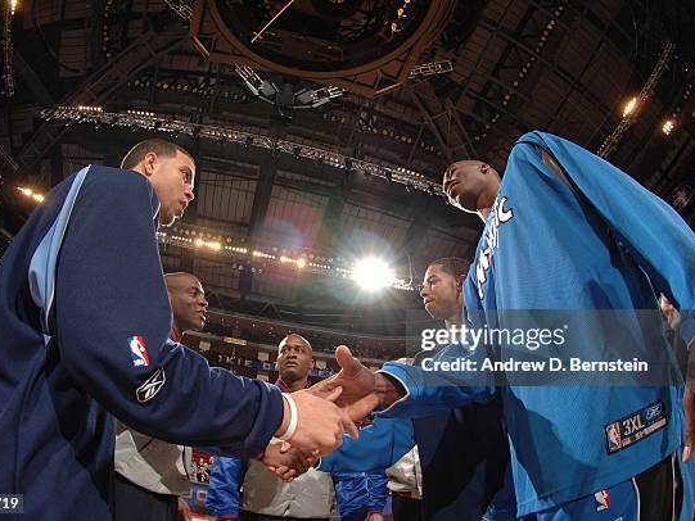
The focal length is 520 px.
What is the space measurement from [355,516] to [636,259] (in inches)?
170

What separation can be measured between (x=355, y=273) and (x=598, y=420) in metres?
14.1

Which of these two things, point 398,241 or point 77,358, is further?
point 398,241

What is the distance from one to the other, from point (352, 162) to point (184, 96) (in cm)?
432

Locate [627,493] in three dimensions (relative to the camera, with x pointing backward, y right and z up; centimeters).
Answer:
(-114, 61, -50)

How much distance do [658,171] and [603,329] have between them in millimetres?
12084

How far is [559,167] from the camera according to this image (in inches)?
59.4

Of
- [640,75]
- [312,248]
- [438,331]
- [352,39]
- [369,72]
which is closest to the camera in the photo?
[438,331]

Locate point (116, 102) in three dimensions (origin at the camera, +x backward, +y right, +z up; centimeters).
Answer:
(-1228, -553, 379)

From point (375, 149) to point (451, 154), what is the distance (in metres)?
1.93

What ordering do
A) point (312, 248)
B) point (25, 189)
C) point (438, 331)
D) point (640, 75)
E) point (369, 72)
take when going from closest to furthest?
1. point (438, 331)
2. point (369, 72)
3. point (640, 75)
4. point (25, 189)
5. point (312, 248)

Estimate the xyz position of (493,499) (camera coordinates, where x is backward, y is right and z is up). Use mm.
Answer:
(-2057, 575, -942)

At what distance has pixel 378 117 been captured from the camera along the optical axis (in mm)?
12529

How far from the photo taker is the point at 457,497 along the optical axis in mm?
2070

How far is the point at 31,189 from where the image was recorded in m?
13.0

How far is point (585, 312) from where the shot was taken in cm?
129

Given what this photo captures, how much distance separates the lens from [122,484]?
301 cm

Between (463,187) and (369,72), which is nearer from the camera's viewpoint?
(463,187)

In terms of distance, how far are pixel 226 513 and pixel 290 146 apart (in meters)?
9.16

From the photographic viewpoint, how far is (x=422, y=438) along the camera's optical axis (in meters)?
2.27

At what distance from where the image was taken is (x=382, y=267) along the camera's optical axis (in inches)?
602

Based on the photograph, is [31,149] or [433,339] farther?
[31,149]

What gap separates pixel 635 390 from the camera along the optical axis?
3.98 ft
